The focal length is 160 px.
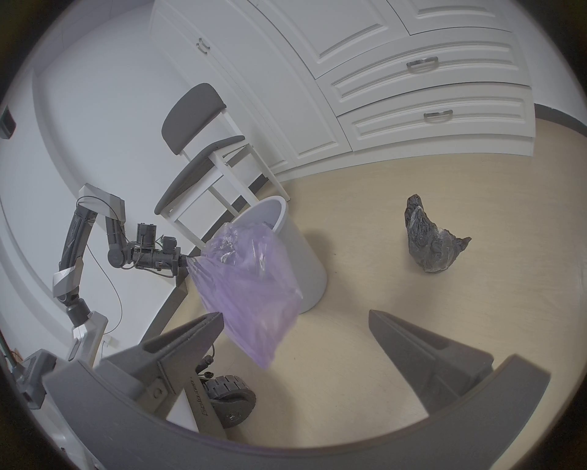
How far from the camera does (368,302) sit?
0.317m

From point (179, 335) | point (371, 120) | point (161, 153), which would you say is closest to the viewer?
point (179, 335)

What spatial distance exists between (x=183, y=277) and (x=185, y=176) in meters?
1.035

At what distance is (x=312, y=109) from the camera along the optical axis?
23.82 inches

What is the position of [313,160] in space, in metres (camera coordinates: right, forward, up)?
(0.114, 0.875, 0.446)

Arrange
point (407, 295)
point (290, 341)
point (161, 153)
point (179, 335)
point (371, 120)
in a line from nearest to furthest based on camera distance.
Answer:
point (179, 335) → point (407, 295) → point (290, 341) → point (371, 120) → point (161, 153)

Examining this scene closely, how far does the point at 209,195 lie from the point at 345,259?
49.22 inches

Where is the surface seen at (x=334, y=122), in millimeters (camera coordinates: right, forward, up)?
(184, 610, 514)

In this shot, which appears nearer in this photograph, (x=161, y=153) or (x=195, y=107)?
(x=195, y=107)

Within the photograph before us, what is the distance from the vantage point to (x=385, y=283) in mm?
322

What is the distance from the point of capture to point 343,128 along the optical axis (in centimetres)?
61.3

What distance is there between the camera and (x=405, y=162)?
54.3 cm

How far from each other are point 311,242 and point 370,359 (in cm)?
39.8

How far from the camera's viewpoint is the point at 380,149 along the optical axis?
1.985ft

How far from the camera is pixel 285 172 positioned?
1.118 metres

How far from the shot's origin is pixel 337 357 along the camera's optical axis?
10.65 inches

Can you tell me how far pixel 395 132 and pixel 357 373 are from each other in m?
0.779

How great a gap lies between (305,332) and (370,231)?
1.091ft

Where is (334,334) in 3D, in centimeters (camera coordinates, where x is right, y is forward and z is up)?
(9.0, 30.9, -21.8)

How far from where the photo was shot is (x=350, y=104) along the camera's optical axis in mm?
498

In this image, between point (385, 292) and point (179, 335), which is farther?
point (385, 292)

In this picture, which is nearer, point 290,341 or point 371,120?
point 290,341

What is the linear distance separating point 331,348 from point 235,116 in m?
1.267
